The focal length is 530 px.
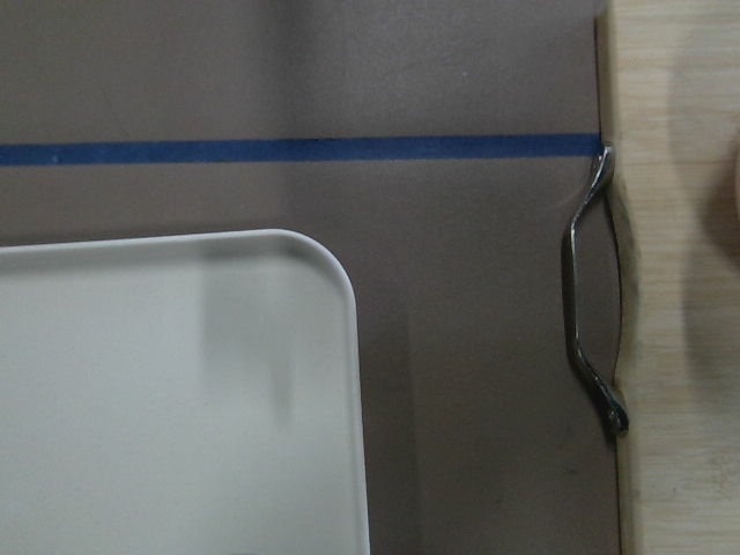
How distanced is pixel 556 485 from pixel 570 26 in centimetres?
19.5

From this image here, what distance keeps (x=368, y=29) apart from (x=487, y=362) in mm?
154

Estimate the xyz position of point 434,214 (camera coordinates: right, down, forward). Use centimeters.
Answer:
(2.7, -2.6, 22.9)

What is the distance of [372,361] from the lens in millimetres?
227

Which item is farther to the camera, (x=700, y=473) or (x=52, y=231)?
(x=52, y=231)

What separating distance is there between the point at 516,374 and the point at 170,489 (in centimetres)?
15.4

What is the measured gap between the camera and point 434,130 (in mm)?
232

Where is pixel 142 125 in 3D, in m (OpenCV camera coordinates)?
(-0.102, -0.067, 0.238)

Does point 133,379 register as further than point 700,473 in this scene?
Yes

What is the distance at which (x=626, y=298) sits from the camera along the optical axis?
218 mm

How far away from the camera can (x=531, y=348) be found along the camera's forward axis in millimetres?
224

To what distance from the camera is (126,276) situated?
234 millimetres

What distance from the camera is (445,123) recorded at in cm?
23.2

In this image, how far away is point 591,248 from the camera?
0.738ft

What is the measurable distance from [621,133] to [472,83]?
0.213ft

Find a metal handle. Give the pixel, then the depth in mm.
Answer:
[572, 301], 224 mm

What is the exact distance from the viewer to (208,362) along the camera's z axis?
23.0cm

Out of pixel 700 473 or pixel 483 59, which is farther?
pixel 483 59
